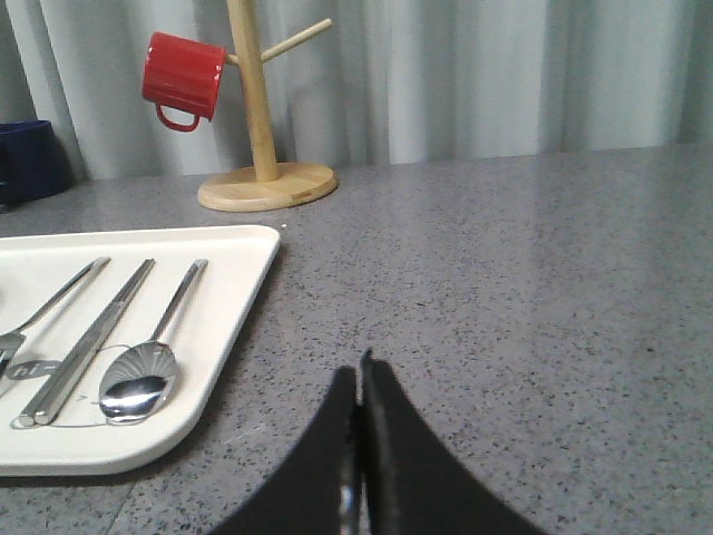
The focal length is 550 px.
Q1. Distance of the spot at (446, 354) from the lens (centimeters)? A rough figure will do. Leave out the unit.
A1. 29

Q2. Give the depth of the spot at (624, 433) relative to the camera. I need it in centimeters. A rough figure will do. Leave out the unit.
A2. 23

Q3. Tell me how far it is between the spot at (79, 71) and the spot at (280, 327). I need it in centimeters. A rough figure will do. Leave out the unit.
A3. 50

